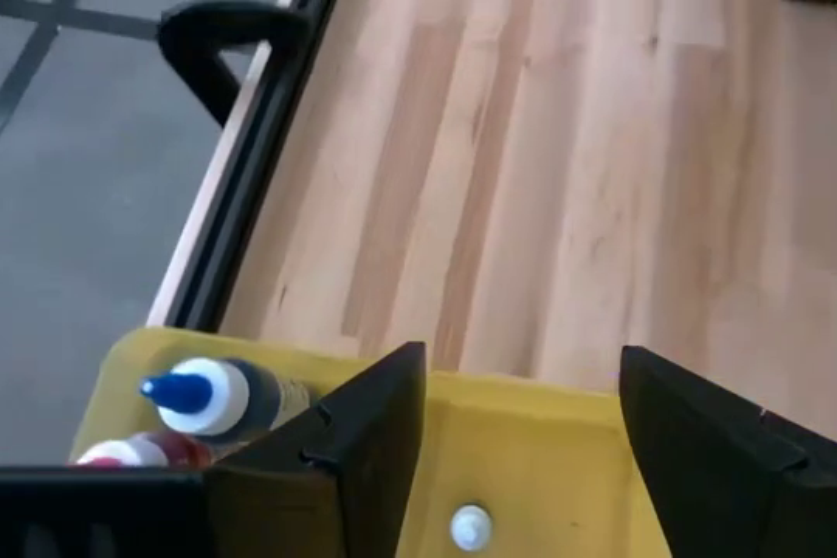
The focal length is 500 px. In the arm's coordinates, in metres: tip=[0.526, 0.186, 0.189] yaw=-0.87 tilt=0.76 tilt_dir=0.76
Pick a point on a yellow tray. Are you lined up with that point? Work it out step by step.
Yellow tray: at (526, 451)
Going straight down, the gripper lands at: (527, 448)
Offset right in the picture ~ -0.001 m
Offset up in the picture ~ -0.002 m
Picture right, in the arm's axes = (cos(yaw), sin(yaw)) = (cos(-0.87), sin(-0.87)) = (0.645, -0.764)
Picture up, in the arm's axes = (-sin(yaw), cos(yaw)) = (0.764, 0.645)
Move = offset right * picture right + offset up * picture up = -0.001 * (0.645, -0.764) + (-0.002) * (0.764, 0.645) = (-0.002, -0.001) m
Target = tip + move = (0.526, 0.186) + (-0.002, -0.001) = (0.524, 0.185) m
Length of the move = sqrt((-0.002)**2 + (-0.001)**2) = 0.002 m
Lined up (within 0.02 m)? 0.002 < 0.02, so yes
